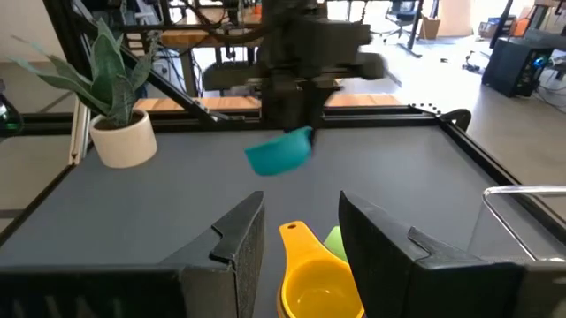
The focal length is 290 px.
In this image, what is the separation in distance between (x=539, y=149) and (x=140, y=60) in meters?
2.582

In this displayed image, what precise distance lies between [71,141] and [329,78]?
0.480 metres

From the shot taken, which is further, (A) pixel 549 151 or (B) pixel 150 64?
(A) pixel 549 151

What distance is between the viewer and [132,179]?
0.460m

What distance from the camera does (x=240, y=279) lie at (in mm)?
68

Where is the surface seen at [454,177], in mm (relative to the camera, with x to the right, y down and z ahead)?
(282, 30, 469)

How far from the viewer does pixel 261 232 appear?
9.3 centimetres

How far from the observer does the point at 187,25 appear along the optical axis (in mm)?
1371

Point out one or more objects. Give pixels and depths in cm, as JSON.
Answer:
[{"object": "yellow cup", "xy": [320, 287], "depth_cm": 26.5}]

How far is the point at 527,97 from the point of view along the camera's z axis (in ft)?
9.095

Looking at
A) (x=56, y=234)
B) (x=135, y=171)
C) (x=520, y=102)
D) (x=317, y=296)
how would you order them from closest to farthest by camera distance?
(x=317, y=296) < (x=56, y=234) < (x=135, y=171) < (x=520, y=102)

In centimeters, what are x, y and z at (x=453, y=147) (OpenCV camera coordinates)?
(32.5, -2.1, 54.3)

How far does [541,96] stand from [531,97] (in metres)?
0.112

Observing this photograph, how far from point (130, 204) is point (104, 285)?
1.408 feet

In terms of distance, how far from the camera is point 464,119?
23.78 inches

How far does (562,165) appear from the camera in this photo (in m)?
1.869

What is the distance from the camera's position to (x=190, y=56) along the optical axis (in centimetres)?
149.2

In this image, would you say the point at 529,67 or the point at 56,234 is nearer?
the point at 56,234
